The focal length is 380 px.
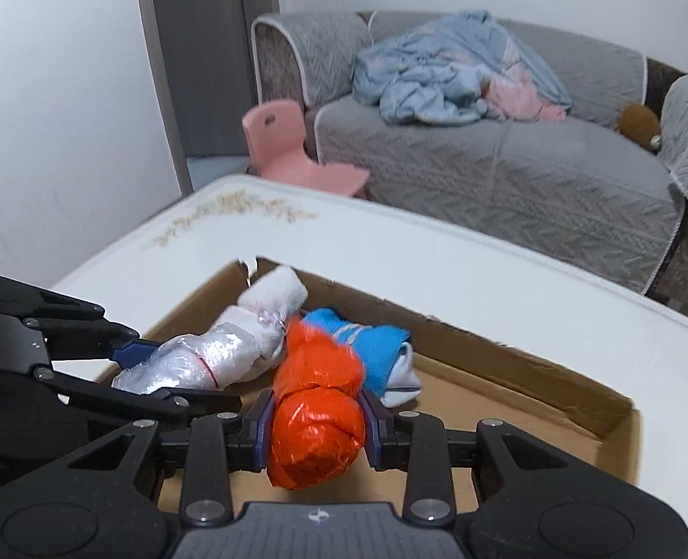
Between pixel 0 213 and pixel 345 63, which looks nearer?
pixel 0 213

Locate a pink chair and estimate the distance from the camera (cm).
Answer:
(289, 141), 114.3 cm

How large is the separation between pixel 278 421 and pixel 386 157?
109.3cm

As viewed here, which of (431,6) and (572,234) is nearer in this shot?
(572,234)

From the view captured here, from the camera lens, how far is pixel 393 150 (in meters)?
1.090

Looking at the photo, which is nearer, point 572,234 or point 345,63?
point 572,234

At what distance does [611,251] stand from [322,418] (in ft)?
3.536

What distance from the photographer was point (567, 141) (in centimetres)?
93.9

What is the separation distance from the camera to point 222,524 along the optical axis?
0.164 ft

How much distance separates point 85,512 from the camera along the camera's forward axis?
43 mm

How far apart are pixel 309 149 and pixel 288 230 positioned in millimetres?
890

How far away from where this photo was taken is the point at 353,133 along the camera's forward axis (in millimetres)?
1124

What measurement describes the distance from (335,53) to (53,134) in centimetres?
99.6

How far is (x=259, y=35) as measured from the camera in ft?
3.517

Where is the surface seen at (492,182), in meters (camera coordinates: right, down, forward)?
(0.412, -0.275, 0.985)

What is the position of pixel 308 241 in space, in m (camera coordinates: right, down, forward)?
(-0.039, -0.042, 0.418)

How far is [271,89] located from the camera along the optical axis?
1192 mm

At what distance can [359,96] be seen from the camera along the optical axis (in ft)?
3.980
